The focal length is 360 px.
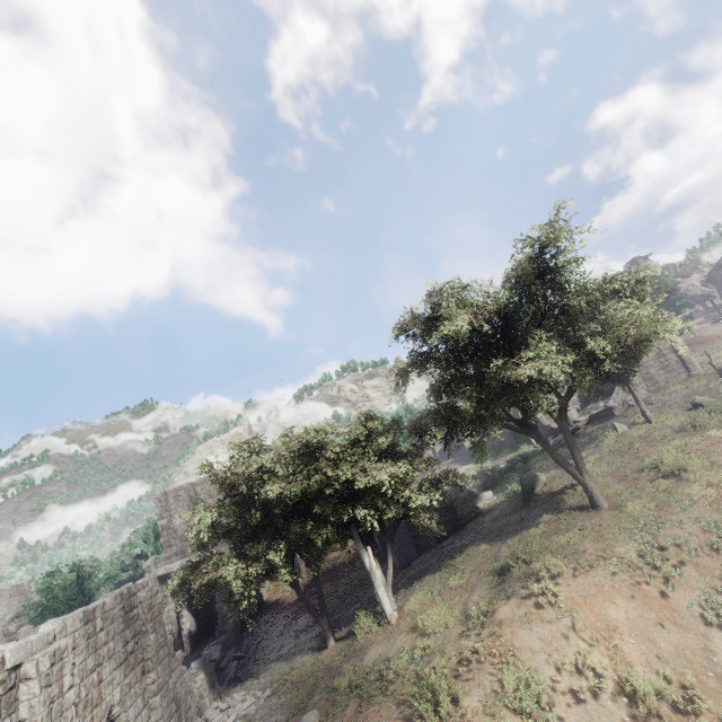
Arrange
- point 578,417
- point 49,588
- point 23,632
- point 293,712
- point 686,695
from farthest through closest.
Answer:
point 578,417, point 49,588, point 23,632, point 293,712, point 686,695

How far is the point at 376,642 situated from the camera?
44.3 ft

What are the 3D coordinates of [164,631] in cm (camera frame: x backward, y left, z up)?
(-1391, 758, -1041)

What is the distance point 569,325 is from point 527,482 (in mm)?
9317

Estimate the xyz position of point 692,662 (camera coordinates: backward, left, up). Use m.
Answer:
(-9.01, -8.26, -7.53)

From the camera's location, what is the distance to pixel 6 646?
26.1 feet

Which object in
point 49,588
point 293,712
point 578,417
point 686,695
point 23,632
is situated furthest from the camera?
point 578,417

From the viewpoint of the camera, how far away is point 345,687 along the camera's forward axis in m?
11.9

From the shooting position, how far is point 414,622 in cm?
1345

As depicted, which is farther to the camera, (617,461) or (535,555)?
(617,461)

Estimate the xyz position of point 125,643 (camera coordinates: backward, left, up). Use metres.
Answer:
(-11.89, 7.75, -9.31)

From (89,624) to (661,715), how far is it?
15.0 meters

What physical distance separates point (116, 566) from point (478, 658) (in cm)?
2880

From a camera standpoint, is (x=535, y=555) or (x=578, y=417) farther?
(x=578, y=417)

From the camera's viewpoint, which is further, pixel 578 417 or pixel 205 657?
pixel 578 417

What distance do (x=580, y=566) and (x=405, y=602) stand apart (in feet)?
23.9

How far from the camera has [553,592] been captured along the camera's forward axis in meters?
11.0

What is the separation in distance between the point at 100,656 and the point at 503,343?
16.9 m

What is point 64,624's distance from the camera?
379 inches

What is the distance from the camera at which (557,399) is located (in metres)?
15.0

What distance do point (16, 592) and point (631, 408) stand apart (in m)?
79.3

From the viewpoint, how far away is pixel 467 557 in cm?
1659

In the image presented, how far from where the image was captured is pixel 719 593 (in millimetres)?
10305
